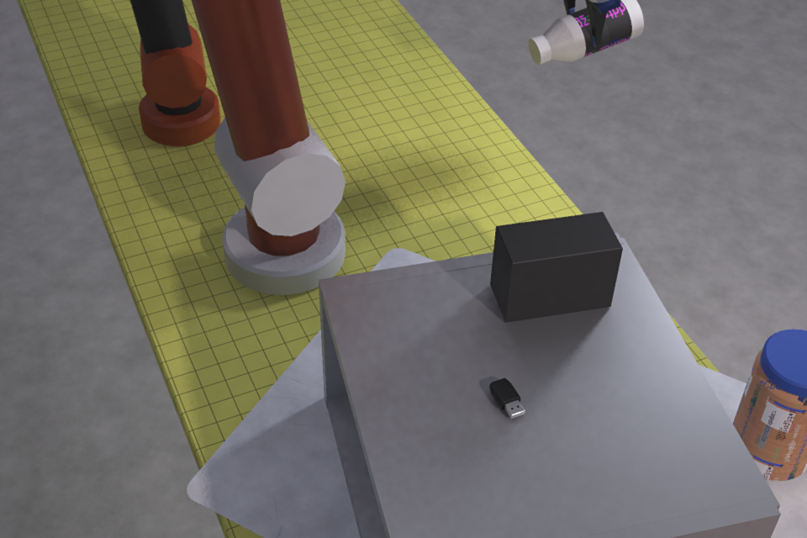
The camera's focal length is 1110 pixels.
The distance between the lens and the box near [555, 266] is 915 mm.
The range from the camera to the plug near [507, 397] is 877 mm.
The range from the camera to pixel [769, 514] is 813 mm.
